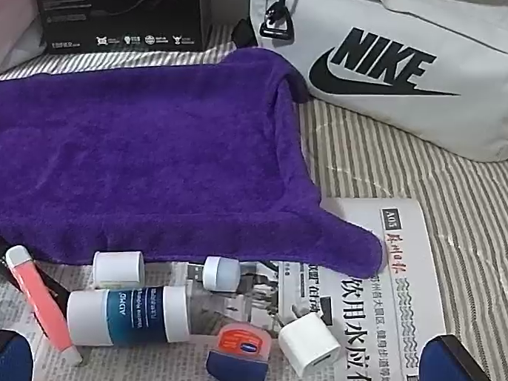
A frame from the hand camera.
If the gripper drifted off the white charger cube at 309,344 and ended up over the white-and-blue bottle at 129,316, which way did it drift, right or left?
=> left
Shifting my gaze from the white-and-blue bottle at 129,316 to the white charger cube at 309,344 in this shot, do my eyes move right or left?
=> right
